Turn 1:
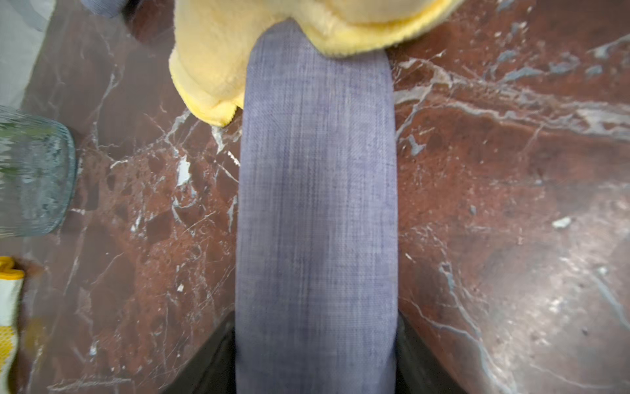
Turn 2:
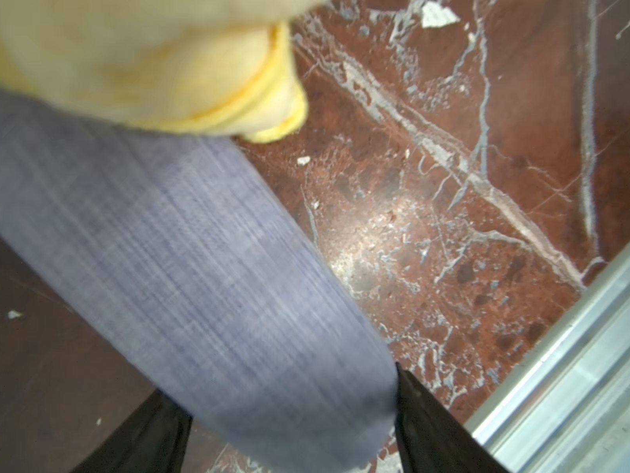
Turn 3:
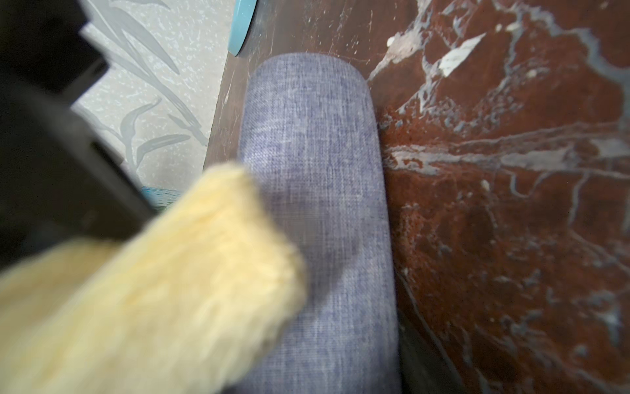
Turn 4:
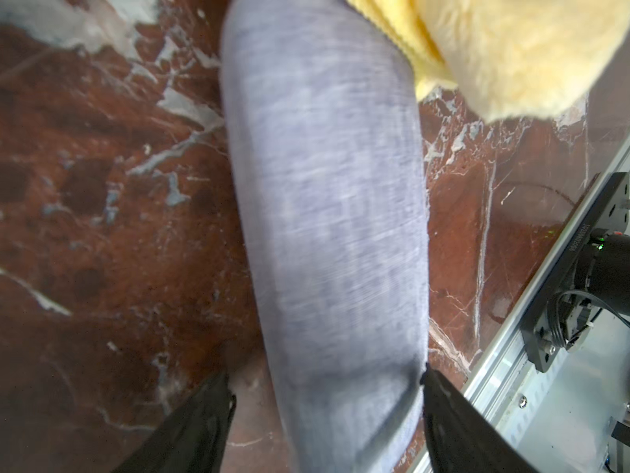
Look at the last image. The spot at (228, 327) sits 3.8 in from the camera.
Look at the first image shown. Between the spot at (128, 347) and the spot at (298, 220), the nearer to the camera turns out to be the spot at (298, 220).
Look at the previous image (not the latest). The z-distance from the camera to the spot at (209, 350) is 2.2 in.
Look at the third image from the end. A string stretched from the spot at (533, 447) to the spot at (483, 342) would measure 2.8 in.
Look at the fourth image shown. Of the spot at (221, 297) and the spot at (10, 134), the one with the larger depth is the spot at (221, 297).
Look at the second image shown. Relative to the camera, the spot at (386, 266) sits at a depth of 4.8 in.
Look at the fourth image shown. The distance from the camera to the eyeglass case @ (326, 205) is 2.6 in.
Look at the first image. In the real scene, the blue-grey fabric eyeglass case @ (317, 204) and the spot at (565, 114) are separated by 3.9 in, point to point.
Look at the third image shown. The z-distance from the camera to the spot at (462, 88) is 3.5 in.
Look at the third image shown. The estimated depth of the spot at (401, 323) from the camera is 3.3 in.
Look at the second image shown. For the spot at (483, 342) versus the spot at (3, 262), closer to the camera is the spot at (3, 262).
